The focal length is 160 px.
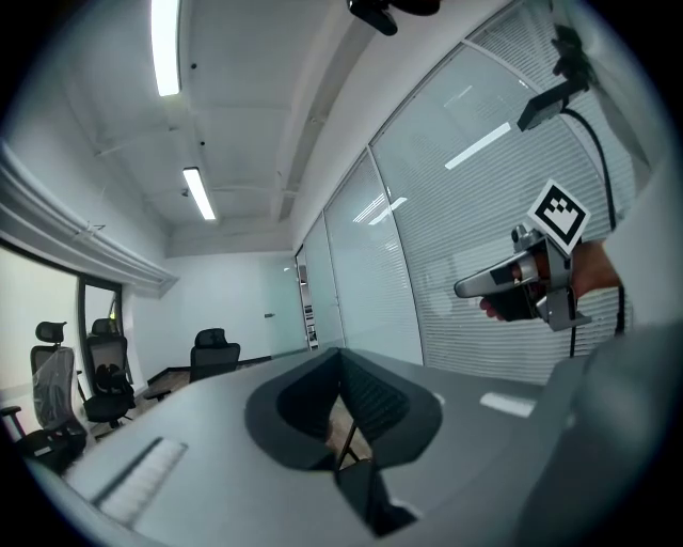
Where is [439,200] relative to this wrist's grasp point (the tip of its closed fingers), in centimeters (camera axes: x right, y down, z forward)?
(51.9, -42.3, 60.9)

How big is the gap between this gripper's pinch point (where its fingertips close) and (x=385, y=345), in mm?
1251

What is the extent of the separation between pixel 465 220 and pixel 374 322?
99.8 centimetres

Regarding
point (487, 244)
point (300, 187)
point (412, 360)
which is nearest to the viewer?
point (487, 244)

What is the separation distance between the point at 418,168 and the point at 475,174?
1.121 feet

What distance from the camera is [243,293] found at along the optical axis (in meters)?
3.098

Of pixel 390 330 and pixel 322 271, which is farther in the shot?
pixel 322 271

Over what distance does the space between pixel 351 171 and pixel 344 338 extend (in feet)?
5.873

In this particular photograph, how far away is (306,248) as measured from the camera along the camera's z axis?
9.277 ft

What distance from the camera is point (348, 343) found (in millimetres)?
1739

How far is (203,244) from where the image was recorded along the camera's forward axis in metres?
2.941

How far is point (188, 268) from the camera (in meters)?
2.702

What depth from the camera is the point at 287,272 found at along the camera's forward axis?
3.601 metres

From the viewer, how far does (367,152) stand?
3.777ft

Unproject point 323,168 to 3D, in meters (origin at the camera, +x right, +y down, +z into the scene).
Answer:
(-0.187, -1.365, 1.918)

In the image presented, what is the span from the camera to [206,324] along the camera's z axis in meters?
2.632

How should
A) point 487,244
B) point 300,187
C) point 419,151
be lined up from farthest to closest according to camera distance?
point 300,187
point 419,151
point 487,244

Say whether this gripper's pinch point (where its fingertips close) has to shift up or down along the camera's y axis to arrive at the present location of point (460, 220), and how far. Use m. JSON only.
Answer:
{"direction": "up", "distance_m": 0.294}

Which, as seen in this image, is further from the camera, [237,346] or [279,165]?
[279,165]

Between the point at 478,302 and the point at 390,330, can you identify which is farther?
the point at 390,330

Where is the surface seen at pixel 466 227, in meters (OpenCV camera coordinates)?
(0.596, -0.204, 0.615)

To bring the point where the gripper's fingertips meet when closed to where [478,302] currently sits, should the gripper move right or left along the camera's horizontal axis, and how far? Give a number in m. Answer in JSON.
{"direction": "right", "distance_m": 0.623}

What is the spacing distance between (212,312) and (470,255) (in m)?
3.912

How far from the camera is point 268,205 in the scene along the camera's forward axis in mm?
3352

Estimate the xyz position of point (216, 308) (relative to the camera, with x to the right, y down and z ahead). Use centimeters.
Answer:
(-249.2, 76.0, 279.3)

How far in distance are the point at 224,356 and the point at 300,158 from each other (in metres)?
2.908

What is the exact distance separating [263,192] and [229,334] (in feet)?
9.732
